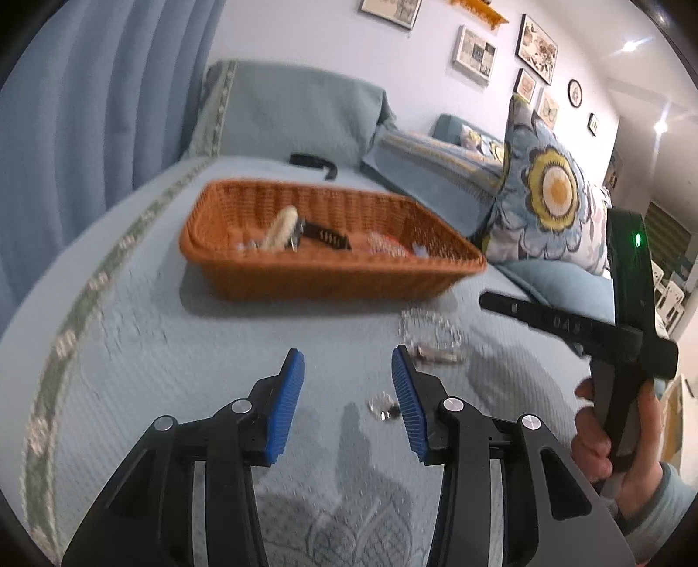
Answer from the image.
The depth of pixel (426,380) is 9 centimeters.
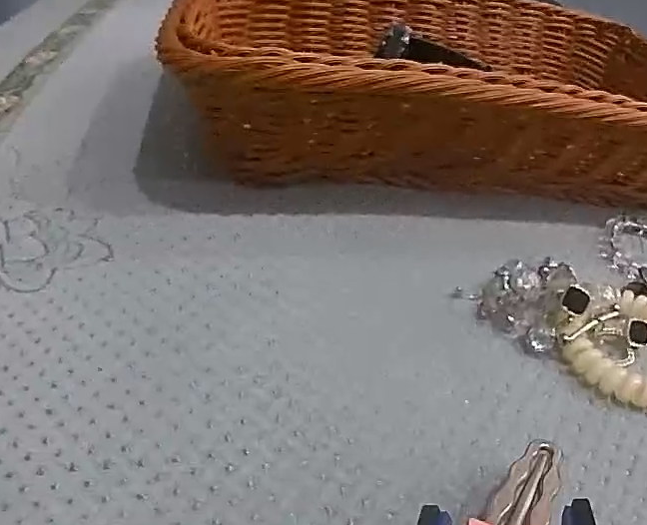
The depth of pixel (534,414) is 16 centimeters.
